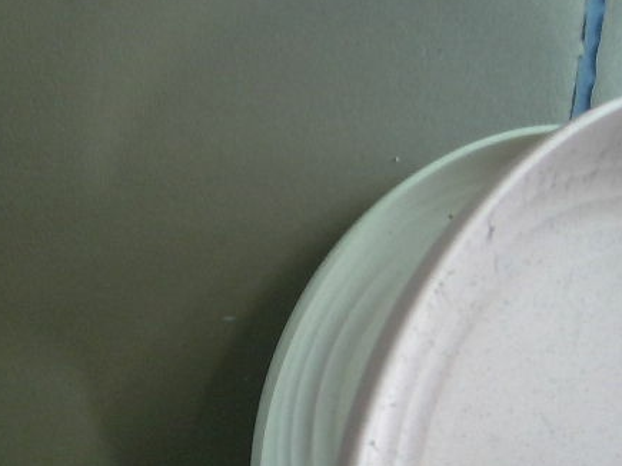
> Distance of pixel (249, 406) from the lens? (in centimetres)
Around 22.9cm
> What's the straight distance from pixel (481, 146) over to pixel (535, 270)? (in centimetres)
Around 5.8cm
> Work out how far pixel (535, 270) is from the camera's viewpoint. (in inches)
Around 7.9in
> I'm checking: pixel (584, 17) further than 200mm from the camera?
Yes
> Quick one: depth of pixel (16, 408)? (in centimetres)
Around 20.0cm
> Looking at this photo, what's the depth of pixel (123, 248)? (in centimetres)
Around 20.8cm
